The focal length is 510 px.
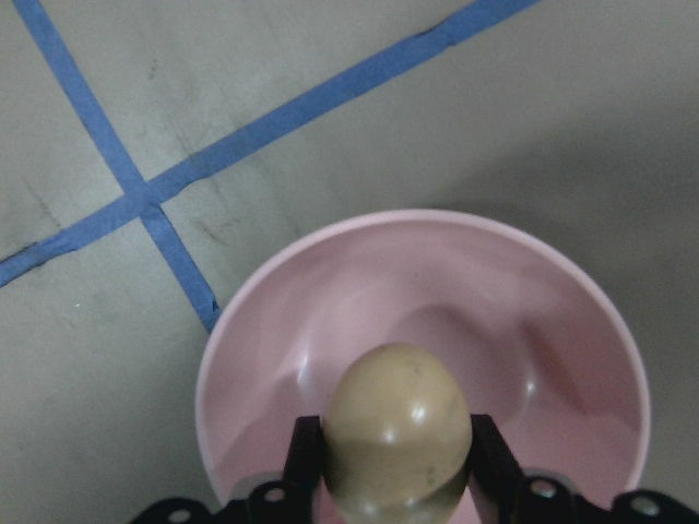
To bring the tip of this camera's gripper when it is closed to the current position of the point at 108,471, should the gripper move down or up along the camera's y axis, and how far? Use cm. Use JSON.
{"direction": "down", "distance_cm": 3.8}

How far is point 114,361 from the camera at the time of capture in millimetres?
220

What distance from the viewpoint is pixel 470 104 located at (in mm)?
185

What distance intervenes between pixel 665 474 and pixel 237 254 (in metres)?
0.198

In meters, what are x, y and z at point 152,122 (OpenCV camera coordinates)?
(-0.079, -0.054, 0.197)

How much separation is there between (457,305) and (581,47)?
101 mm

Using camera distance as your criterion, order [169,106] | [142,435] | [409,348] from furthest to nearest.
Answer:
[142,435]
[169,106]
[409,348]

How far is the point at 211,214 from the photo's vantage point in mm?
203

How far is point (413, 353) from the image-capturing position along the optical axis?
14.6 cm

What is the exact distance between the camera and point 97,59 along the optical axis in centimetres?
19.4

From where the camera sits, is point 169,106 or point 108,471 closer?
point 169,106

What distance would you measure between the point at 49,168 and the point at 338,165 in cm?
11.8

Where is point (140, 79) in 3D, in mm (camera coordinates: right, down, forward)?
(-82, -70, 194)

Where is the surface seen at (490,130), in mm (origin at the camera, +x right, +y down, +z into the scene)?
(50, -48, 186)

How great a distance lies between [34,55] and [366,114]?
131mm

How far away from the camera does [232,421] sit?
0.170 m

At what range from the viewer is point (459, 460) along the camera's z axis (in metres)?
0.137

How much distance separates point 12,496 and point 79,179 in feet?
0.519

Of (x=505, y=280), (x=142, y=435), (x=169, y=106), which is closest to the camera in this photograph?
(x=505, y=280)

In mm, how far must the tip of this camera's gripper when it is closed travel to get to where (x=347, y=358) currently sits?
47

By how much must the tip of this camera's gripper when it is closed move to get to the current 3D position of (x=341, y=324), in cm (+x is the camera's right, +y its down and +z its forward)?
(-1.7, -3.3, 3.8)

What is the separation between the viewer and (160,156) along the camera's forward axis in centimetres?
20.0

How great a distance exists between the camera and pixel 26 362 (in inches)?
8.82

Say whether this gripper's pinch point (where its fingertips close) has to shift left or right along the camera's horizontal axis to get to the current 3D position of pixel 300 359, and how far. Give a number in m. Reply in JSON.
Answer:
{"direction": "left", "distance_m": 0.033}

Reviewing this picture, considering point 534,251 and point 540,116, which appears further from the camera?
point 540,116

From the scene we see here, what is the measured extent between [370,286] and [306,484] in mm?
86
